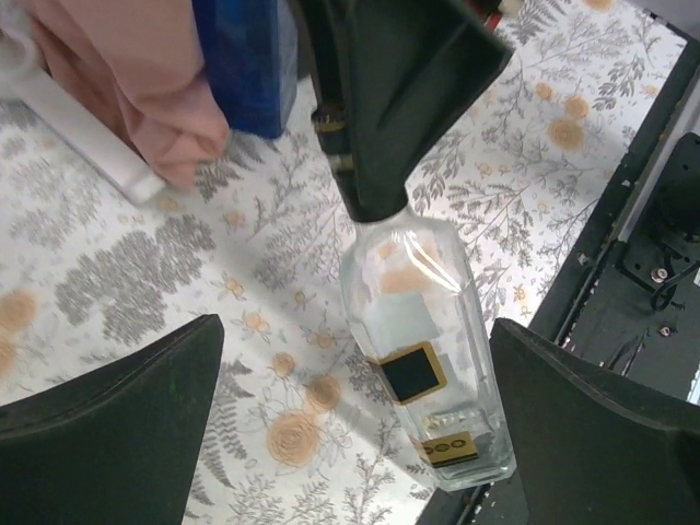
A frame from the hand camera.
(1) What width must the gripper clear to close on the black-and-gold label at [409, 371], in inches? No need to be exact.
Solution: My estimate is 1 inch.
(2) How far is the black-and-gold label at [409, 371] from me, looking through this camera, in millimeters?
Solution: Maybe 228 millimeters.
